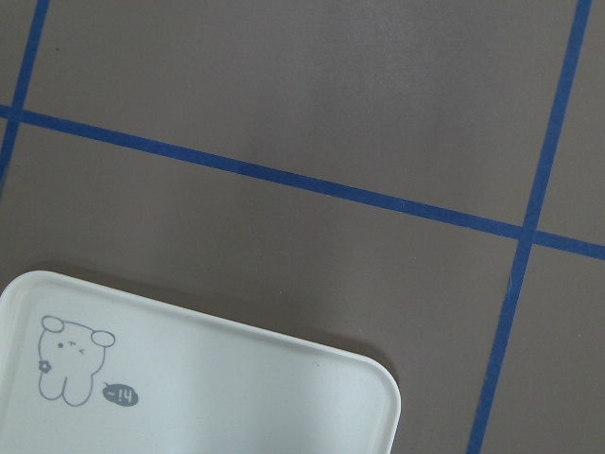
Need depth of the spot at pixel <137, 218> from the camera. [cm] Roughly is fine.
Around 34 cm.
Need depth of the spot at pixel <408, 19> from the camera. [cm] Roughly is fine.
Around 32 cm.
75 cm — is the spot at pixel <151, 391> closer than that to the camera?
Yes.
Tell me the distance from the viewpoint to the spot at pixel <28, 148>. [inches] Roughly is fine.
Around 13 in.
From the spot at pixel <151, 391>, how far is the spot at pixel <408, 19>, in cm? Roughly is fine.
Around 34 cm.
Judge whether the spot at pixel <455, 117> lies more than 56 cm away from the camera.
No.
